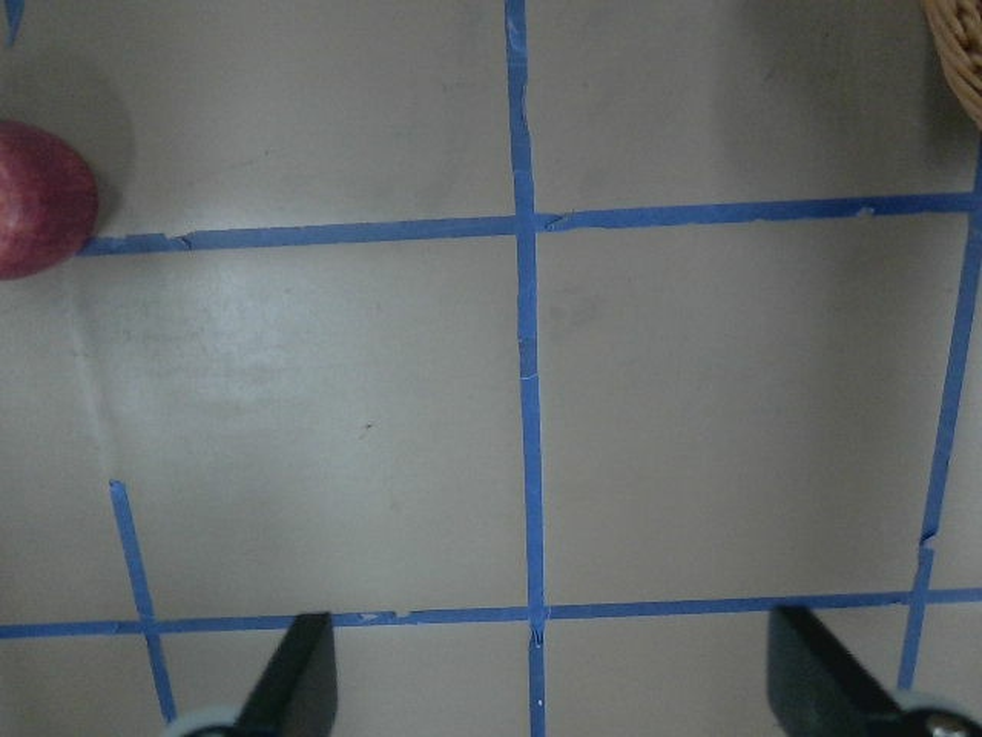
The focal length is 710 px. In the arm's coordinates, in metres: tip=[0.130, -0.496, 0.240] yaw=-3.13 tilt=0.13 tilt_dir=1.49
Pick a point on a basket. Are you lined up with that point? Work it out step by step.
Basket: pixel (956, 29)
Going straight down, the gripper lands at: (520, 366)
Offset right in the image: about 0.173 m
Offset up in the image: about 0.152 m
Image right, in the arm's axes = (cos(yaw), sin(yaw)) = (cos(-3.13), sin(-3.13)) = (-1.000, -0.012)
Image up, in the arm's axes = (-sin(yaw), cos(yaw)) = (0.012, -1.000)
Move = offset right * image right + offset up * image up = 0.173 * (-1.000, -0.012) + 0.152 * (0.012, -1.000) = (-0.171, -0.154) m
New position = tip + move = (0.130, -0.496) + (-0.171, -0.154) = (-0.041, -0.650) m
Length of the move = sqrt((-0.171)^2 + (-0.154)^2) = 0.230 m
Lined up (within 0.02 m)? 0.230 >= 0.02, so no
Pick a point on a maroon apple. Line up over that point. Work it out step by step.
Maroon apple: pixel (49, 198)
Going straight down, the gripper lands at: (520, 366)
Offset right in the image: about -0.216 m
Offset up in the image: about 0.097 m
Image right, in the arm's axes = (cos(yaw), sin(yaw)) = (cos(-3.13), sin(-3.13)) = (-1.000, -0.012)
Image up, in the arm's axes = (-sin(yaw), cos(yaw)) = (0.012, -1.000)
Move = offset right * image right + offset up * image up = -0.216 * (-1.000, -0.012) + 0.097 * (0.012, -1.000) = (0.217, -0.094) m
New position = tip + move = (0.130, -0.496) + (0.217, -0.094) = (0.347, -0.590) m
Length of the move = sqrt(0.217^2 + (-0.094)^2) = 0.236 m
Lined up before moving (within 0.02 m)? 0.236 >= 0.02, so no
